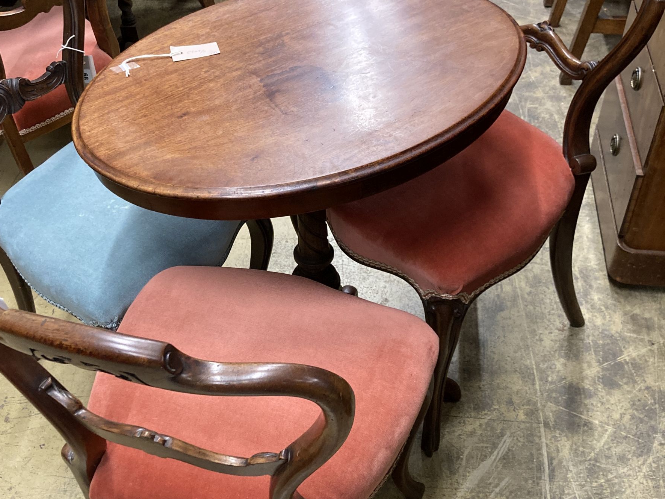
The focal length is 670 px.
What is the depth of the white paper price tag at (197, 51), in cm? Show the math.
Opposite edges: (169, 54), (219, 49)
Real size: about 10.3 cm
Size in pixels = sqrt((219 - 169)^2 + (54 - 49)^2) = 50 px
Depth = focal length * real size / size in pixels = 670 * 10.3 / 50 = 138.0 cm
